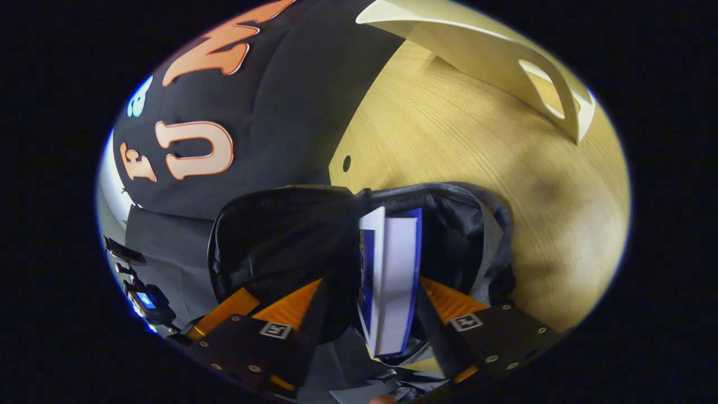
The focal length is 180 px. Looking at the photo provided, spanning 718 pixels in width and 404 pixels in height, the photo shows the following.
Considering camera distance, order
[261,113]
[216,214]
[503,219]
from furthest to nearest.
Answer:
[216,214] > [261,113] > [503,219]

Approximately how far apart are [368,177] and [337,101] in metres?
0.296

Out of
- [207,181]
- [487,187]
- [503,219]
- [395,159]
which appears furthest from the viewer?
[207,181]

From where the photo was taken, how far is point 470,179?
0.191 metres

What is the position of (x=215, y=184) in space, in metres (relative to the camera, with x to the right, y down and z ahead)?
(-0.592, -0.104, 0.555)

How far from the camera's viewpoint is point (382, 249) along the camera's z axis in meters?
0.103

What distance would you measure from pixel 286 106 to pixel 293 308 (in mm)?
535

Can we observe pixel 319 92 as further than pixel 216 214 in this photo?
No

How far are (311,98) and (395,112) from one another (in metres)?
0.262

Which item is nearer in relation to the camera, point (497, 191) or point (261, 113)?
point (497, 191)

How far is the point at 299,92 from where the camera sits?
0.381 meters

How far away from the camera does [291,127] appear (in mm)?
485

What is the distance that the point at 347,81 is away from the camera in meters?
0.394

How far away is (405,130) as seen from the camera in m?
0.304

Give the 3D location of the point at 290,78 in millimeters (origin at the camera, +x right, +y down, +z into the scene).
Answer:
(-181, -380, 326)

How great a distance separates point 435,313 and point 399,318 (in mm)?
28

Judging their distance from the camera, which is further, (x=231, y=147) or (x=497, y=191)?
(x=231, y=147)

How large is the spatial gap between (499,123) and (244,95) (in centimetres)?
54.6

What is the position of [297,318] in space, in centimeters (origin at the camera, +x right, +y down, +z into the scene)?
(-3.5, 7.1, 7.8)

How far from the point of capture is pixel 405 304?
0.100m

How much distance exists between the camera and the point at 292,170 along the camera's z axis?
674 mm

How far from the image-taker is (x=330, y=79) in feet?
1.225

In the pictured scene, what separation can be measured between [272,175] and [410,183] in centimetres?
58.0
